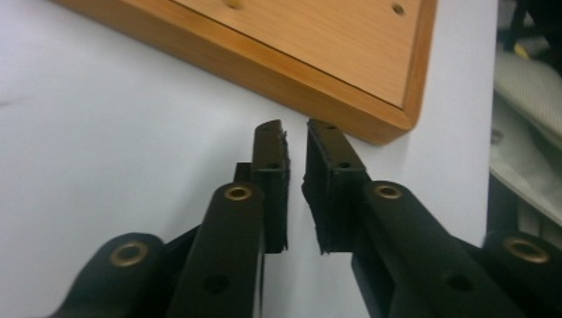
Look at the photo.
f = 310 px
Tell me how far into the scene pixel x=376, y=229 sits, measured from the camera. Reply in plain English.
Around 2.6 inches.
Is the camera more than 20 inches away from pixel x=529, y=166?
no
How far does pixel x=362, y=234 lie from the point of view of this shot? Reply in plain English.
Estimated at 3.0 inches.
Between pixel x=199, y=93 and pixel x=519, y=74, what's closest to the camera? Reply in plain English.
Pixel x=199, y=93.
Camera-wise, pixel x=250, y=143 or pixel x=501, y=139, which is closer? Reply in plain English.
Closer: pixel x=250, y=143
Calculate the distance from pixel x=250, y=143 to pixel x=529, y=166. Reply in plain English.
~9.6 inches
